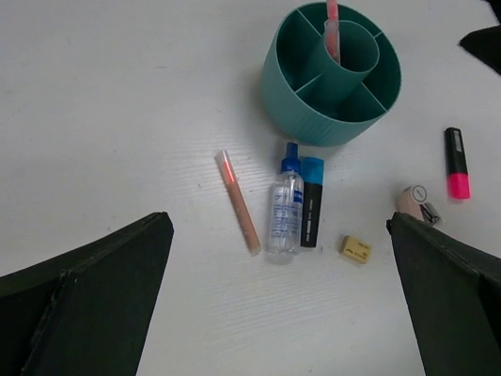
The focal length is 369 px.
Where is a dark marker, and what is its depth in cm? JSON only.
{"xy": [312, 205], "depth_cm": 41.1}
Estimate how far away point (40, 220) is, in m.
0.337
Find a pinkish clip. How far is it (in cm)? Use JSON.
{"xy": [417, 203], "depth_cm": 45.0}
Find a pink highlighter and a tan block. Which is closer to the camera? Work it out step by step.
Pink highlighter: pixel (455, 166), depth ~ 50.3 cm
Tan block: pixel (356, 249), depth ~ 42.0 cm
Depths: 42.0 < 50.3
Closer: tan block
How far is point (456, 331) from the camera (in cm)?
9.2
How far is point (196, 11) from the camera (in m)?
0.455
